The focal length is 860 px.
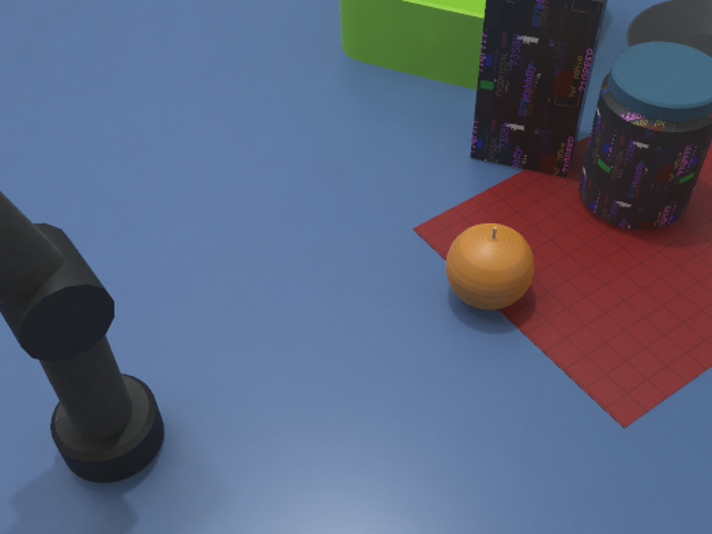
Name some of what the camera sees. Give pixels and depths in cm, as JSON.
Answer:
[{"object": "jar", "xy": [651, 134], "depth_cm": 62.6}, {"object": "box", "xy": [538, 57], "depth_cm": 67.3}]

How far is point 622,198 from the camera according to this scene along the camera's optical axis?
677 mm

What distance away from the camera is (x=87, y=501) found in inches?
21.63

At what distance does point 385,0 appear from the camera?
0.811m

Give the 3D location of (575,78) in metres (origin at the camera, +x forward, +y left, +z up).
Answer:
(0.674, -0.171, 0.147)

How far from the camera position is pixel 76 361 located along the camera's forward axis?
1.585ft

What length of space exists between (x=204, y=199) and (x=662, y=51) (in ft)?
1.269

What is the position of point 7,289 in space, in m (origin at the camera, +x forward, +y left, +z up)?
(0.426, 0.173, -0.011)

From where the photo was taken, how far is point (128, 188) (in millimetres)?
752

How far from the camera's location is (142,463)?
0.556 m

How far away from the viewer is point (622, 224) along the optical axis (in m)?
0.694

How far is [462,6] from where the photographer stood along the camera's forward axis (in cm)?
93.3
